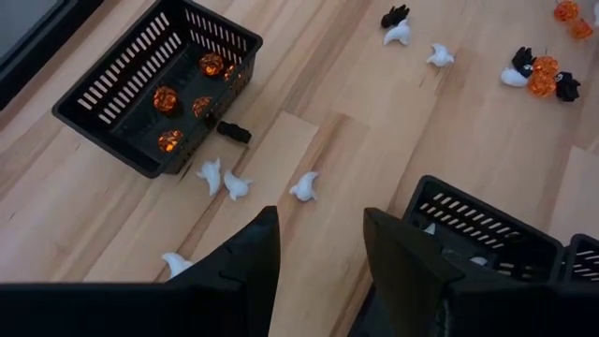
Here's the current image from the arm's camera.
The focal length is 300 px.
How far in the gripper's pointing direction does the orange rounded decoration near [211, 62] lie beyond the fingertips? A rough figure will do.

24 centimetres

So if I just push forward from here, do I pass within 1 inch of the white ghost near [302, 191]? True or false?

false

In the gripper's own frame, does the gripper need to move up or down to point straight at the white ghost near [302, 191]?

down

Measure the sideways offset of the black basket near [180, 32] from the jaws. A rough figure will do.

left: 14 centimetres

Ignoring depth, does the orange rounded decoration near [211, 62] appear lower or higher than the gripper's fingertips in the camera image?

higher

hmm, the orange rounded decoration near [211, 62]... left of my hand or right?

left

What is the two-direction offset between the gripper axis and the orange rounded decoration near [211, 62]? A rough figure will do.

left: 10 centimetres, up: 5 centimetres

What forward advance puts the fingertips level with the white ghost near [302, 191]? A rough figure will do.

15 centimetres

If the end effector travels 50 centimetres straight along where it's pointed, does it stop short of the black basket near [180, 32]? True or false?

false

